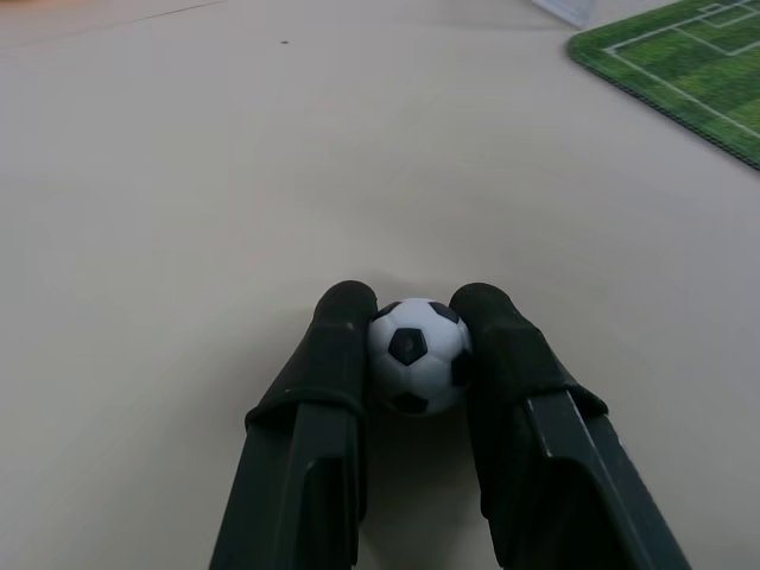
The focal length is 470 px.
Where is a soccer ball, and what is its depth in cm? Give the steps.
Location: (415, 353)
Endpoints: (419, 298), (419, 415)
Apparent span = 415 - 298 = 117 px
Real span: about 2.0 cm
Depth = focal length * real span / apparent span = 470 * 2.0 / 117 = 8.0 cm
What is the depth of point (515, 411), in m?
0.062
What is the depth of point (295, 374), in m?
0.065
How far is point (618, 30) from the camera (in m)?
0.203
